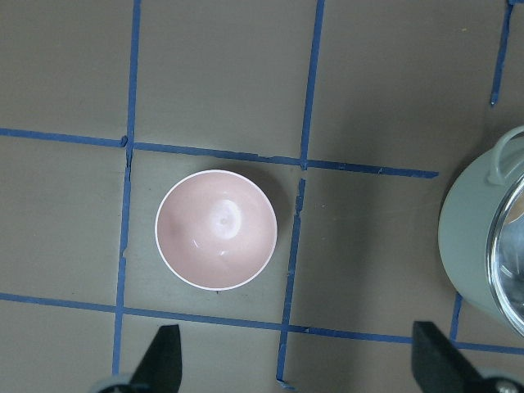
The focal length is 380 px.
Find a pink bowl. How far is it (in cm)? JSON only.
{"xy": [215, 225], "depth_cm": 51.9}
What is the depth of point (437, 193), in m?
0.515
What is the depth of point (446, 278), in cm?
52.9
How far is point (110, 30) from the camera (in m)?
0.501
